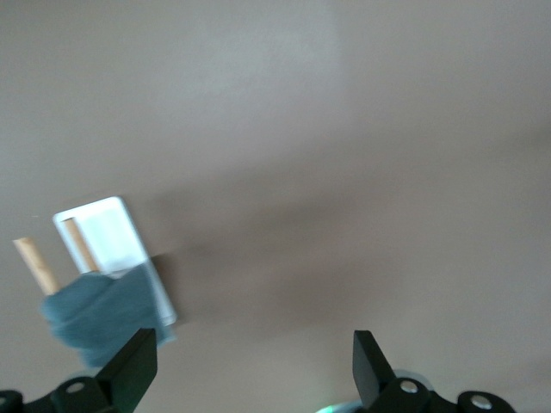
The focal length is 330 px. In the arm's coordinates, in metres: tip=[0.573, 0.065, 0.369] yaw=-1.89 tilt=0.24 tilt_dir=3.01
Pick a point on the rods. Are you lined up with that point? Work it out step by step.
Rods: pixel (36, 265)
Spot straight below the gripper: (259, 175)
Error right in the picture ≈ -0.282 m
Error up in the picture ≈ -0.080 m
Picture right, in the arm's axes = (cos(yaw), sin(yaw)) = (cos(-1.89), sin(-1.89)) = (-0.314, -0.949)
Picture up, in the arm's axes = (-sin(yaw), cos(yaw)) = (0.949, -0.314)
Move = error right × picture right + error up × picture up = -0.282 × (-0.314, -0.949) + (-0.080) × (0.949, -0.314) = (0.013, 0.293) m
Target = tip + move = (0.573, 0.065) + (0.013, 0.293) = (0.586, 0.358) m
Distance to move = √(0.013² + 0.293²) = 0.293 m
Lined up (within 0.02 m)? 0.293 ≥ 0.02, so no
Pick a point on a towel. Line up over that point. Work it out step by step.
Towel: pixel (96, 314)
Spot straight below the gripper: (259, 175)
Error right in the picture ≈ -0.232 m
Error up in the picture ≈ -0.166 m
Picture right, in the arm's axes = (cos(yaw), sin(yaw)) = (cos(-1.89), sin(-1.89)) = (-0.314, -0.949)
Picture up, in the arm's axes = (-sin(yaw), cos(yaw)) = (0.949, -0.314)
Move = error right × picture right + error up × picture up = -0.232 × (-0.314, -0.949) + (-0.166) × (0.949, -0.314) = (-0.085, 0.272) m
Target = tip + move = (0.573, 0.065) + (-0.085, 0.272) = (0.488, 0.337) m
Distance to move = √((-0.085)² + 0.272²) = 0.285 m
Lined up to begin with (within 0.02 m)? 0.285 ≥ 0.02, so no
